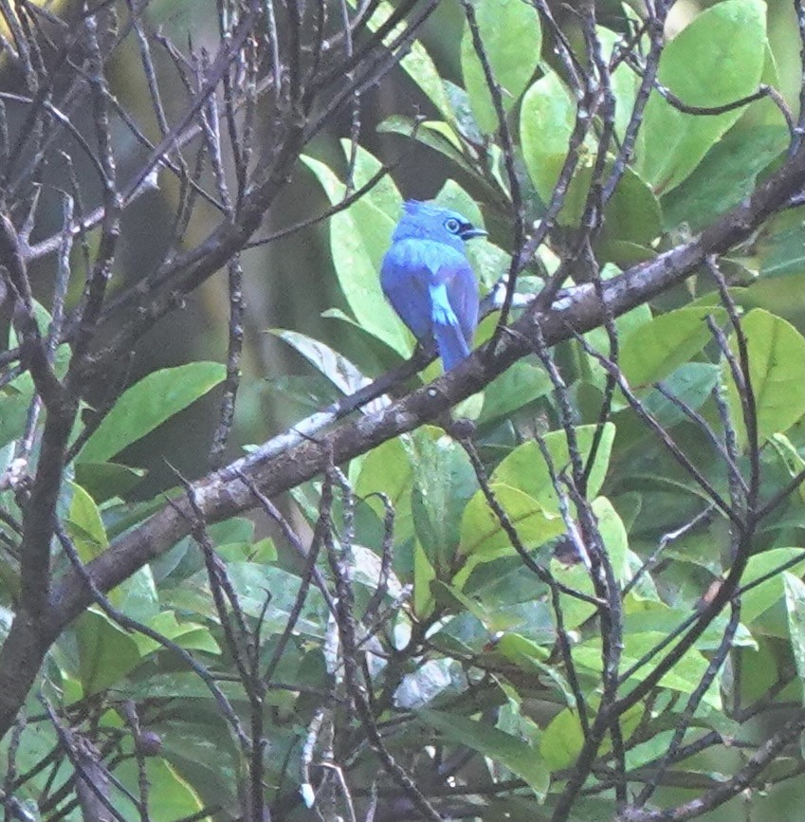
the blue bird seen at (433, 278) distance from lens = 110.1 centimeters
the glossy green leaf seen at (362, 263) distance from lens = 107.5 centimeters
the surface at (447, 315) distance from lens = 103.8 centimeters
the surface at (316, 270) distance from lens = 128.5 centimeters
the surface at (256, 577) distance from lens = 90.5 centimeters
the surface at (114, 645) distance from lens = 86.4 centimeters
